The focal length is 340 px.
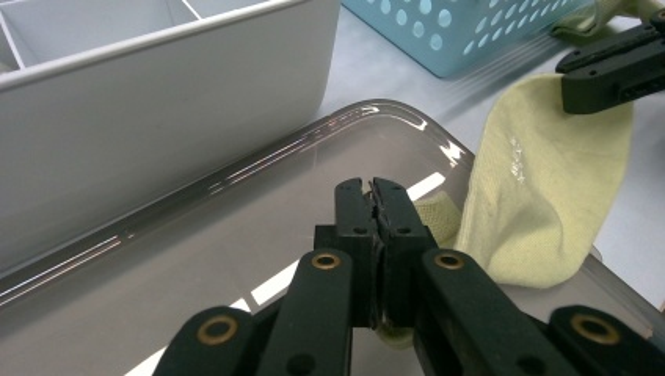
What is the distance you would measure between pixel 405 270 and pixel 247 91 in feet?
0.307

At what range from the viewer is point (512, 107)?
166 millimetres

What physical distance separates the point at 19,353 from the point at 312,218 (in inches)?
4.48

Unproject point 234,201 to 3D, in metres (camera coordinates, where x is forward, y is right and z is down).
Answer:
(0.156, -0.045, 0.006)

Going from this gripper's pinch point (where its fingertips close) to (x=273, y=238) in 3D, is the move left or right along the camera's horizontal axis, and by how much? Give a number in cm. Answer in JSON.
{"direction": "left", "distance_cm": 3.6}

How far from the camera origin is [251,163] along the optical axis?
0.165 meters

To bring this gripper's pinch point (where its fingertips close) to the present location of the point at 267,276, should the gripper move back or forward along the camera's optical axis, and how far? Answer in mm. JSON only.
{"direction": "forward", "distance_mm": 26}

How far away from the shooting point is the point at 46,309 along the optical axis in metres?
0.124

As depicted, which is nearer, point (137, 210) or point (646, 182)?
point (137, 210)

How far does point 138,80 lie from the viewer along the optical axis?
0.100m

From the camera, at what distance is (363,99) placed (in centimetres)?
20.4

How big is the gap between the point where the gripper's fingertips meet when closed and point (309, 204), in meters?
0.051

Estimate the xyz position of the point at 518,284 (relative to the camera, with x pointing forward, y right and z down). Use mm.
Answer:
(133, 72, 38)

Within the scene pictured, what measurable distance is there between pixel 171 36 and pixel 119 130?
0.036 m

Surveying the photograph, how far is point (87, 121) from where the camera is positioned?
0.099 m

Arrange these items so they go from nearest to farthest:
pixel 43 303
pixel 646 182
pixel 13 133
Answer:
pixel 13 133 < pixel 43 303 < pixel 646 182

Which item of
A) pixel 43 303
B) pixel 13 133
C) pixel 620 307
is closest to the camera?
pixel 13 133

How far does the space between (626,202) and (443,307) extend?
0.184m

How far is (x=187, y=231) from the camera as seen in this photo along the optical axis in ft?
0.480

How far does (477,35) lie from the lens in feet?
0.662

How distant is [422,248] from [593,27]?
267mm

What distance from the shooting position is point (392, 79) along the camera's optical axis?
0.712ft

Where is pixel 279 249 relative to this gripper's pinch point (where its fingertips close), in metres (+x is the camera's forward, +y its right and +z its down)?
(0.033, -0.033, 0.019)

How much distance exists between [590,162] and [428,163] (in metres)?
0.081

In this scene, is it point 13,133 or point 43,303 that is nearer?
point 13,133

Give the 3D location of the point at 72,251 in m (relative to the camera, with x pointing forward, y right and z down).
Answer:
(0.132, -0.102, 0.025)
